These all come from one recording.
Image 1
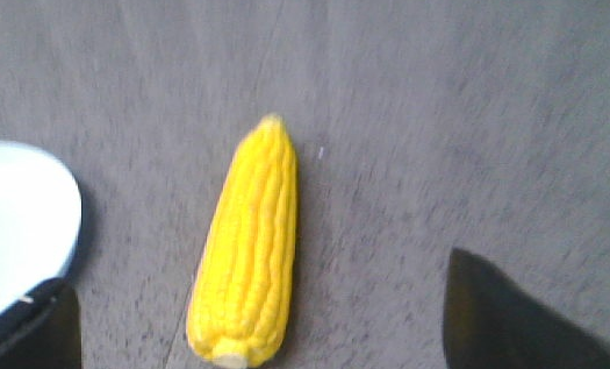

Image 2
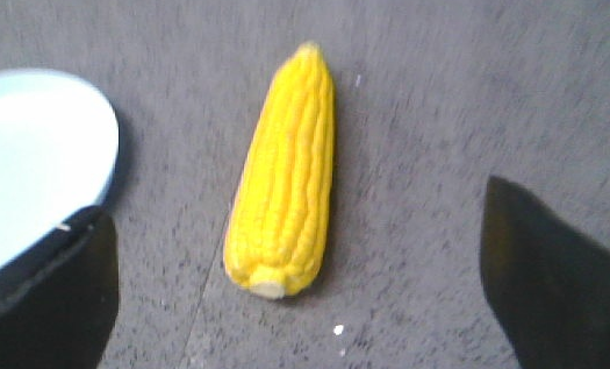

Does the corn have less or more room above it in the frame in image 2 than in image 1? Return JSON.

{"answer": "less"}

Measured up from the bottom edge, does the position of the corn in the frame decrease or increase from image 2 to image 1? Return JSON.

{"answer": "decrease"}

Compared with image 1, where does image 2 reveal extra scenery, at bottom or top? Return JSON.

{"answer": "bottom"}

